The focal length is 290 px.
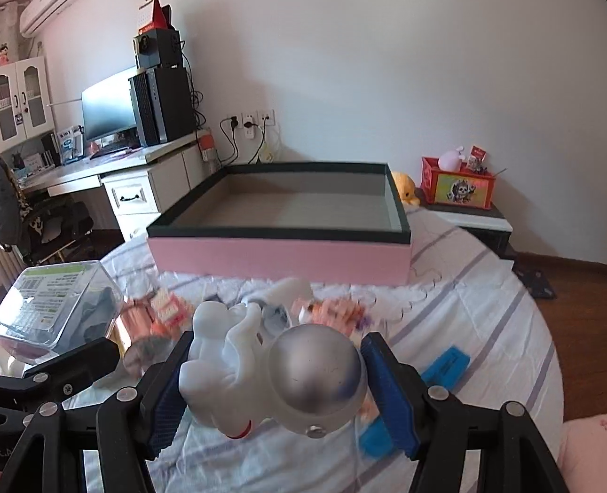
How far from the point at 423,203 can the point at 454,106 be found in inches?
20.80

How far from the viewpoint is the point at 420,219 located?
383 mm

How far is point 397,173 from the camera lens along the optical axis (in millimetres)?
1134

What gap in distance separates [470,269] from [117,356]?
1.062ft

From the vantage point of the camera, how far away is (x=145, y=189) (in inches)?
40.95

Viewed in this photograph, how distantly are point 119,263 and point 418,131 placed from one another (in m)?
1.342

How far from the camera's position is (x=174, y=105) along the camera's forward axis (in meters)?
1.153

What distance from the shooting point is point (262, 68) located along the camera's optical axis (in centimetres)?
121.4

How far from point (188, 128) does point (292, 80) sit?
0.563 meters

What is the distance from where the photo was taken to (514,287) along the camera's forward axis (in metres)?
0.250

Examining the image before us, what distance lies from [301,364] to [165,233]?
9.99 inches

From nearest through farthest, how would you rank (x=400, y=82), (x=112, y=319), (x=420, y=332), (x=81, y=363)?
1. (x=81, y=363)
2. (x=112, y=319)
3. (x=420, y=332)
4. (x=400, y=82)

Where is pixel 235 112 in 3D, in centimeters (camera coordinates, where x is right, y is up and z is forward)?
(-33.6, 69.7, 135.0)

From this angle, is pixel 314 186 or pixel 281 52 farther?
pixel 281 52

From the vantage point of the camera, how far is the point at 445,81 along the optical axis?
108.4 cm

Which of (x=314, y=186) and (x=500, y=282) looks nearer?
(x=500, y=282)

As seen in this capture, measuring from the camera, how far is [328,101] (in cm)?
125.4

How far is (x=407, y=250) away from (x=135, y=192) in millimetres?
1157

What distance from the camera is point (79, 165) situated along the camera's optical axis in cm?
129.0

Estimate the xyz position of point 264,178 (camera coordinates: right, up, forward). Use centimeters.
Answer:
(-6.6, 11.5, 48.0)

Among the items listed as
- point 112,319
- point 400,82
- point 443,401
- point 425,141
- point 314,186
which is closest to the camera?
point 443,401

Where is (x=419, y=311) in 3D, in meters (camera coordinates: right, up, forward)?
(0.103, -0.056, 0.238)
